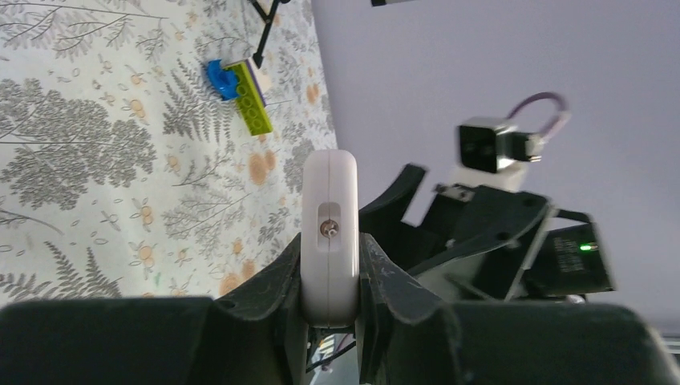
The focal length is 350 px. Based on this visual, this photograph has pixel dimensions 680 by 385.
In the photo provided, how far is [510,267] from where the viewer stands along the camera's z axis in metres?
0.225

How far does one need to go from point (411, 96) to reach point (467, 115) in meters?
0.129

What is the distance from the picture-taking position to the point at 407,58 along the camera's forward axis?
76.3 centimetres

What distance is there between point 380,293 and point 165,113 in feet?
1.086

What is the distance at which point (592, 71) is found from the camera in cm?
67.0

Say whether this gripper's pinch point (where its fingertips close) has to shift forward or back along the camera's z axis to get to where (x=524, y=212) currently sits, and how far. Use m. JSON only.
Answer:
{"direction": "forward", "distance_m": 0.076}

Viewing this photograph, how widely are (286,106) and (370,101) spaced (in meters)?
0.276

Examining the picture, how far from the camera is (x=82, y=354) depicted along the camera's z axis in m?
0.031

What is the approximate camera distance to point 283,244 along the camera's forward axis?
530 mm

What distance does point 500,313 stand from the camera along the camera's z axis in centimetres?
3.4

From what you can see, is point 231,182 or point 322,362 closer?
point 231,182

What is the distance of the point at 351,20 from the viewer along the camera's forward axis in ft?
2.548

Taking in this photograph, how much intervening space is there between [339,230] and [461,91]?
73.7cm

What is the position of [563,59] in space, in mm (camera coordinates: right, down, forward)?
(442, -272, 680)

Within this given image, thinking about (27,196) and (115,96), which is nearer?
(27,196)

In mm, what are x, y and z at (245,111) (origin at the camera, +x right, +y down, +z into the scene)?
(-128, -113, 458)

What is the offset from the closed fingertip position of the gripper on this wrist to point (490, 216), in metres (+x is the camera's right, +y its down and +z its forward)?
(0.108, -0.004, 0.094)

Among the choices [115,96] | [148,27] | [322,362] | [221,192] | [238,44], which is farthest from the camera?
[322,362]

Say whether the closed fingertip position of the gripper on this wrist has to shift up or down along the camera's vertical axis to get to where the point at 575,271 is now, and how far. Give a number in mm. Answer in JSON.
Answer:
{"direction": "down", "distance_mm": 41}

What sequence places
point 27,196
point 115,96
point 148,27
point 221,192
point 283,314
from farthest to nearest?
point 221,192
point 148,27
point 115,96
point 27,196
point 283,314

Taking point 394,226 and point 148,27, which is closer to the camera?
point 394,226

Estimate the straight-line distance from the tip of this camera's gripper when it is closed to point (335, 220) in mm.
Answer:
47

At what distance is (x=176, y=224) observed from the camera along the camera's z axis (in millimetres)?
336

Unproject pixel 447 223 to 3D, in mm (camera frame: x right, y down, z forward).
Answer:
(88, 23, 287)

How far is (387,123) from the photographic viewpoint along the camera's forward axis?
0.810 m

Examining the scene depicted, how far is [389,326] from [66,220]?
0.885 ft

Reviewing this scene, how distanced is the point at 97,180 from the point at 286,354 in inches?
10.44
